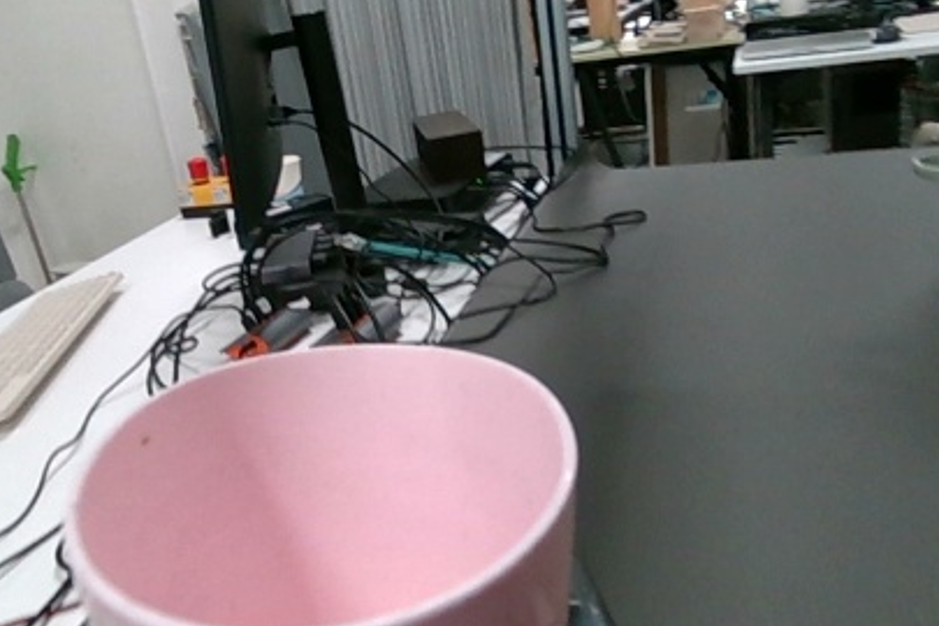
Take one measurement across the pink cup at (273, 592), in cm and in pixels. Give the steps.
Real span ≈ 5.7 cm
Opposite edges: (82, 592), (569, 592)
Apparent span = 569 - 82 = 487 px
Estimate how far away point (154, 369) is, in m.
0.97
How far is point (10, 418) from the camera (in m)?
0.91
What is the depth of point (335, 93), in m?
1.09
